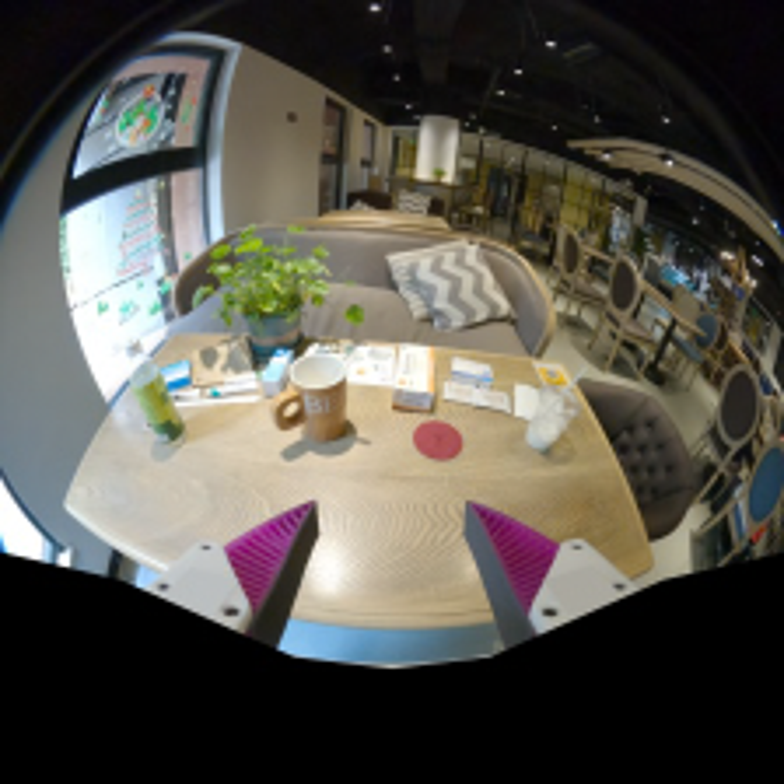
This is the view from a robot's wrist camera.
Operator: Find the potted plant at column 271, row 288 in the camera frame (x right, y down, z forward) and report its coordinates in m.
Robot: [-0.246, -0.203, 0.555]
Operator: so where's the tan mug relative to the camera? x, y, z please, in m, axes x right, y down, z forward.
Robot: [-0.114, 0.010, 0.443]
